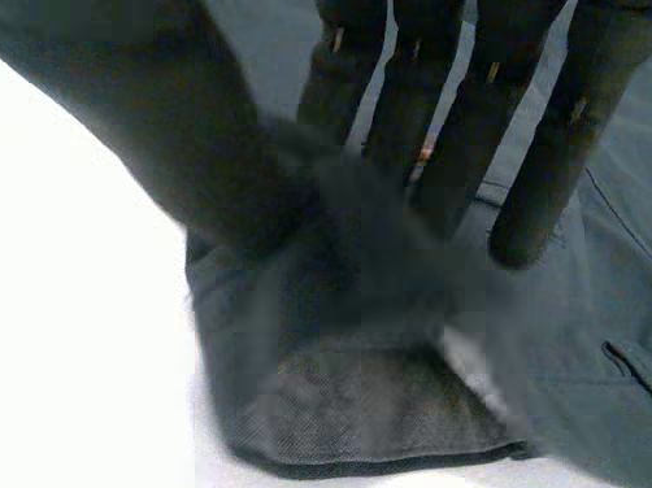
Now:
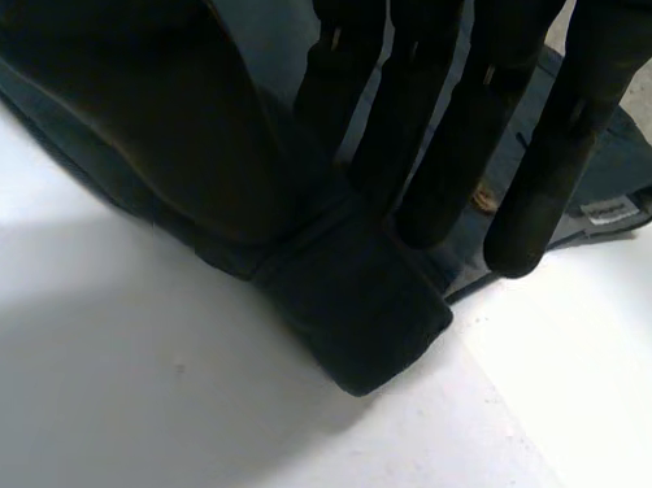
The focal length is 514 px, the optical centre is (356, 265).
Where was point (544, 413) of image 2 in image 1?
out of view
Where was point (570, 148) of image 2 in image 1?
on the gripper
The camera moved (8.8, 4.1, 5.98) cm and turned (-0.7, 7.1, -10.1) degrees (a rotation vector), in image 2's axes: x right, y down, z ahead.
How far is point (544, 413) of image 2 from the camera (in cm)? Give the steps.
Match in image 1: out of view, so can't triangulate
Estimated depth ≈ 18.8 cm
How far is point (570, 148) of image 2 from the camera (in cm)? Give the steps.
Match in image 1: it moves with the camera, so can't triangulate
Estimated depth ≈ 12.2 cm
